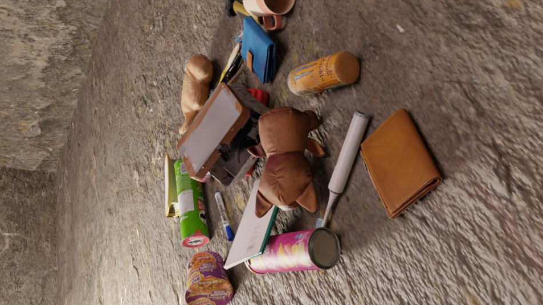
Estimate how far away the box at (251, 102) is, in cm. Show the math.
Edges: (233, 83), (249, 176)
Actual span across the view ≈ 21.5 cm
Span in pixels = sqrt((249 - 233)^2 + (176 - 83)^2) = 94 px
Focal length ≈ 520 px
Distance = focal length * actual span / span in pixels = 520 * 21.5 / 94 = 118.9 cm
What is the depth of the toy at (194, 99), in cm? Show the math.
Edges: (195, 54), (182, 135)
Actual span across the view ≈ 22.7 cm
Span in pixels = sqrt((195 - 182)^2 + (135 - 54)^2) = 82 px
Distance = focal length * actual span / span in pixels = 520 * 22.7 / 82 = 144.0 cm
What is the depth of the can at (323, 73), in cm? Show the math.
Edges: (287, 83), (359, 63)
Actual span across the view ≈ 13.6 cm
Span in pixels = sqrt((359 - 287)^2 + (83 - 63)^2) = 75 px
Distance = focal length * actual span / span in pixels = 520 * 13.6 / 75 = 94.3 cm
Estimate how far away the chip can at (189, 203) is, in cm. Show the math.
Edges: (180, 159), (192, 247)
Actual span across the view ≈ 23.4 cm
Span in pixels = sqrt((192 - 180)^2 + (247 - 159)^2) = 89 px
Distance = focal length * actual span / span in pixels = 520 * 23.4 / 89 = 136.7 cm
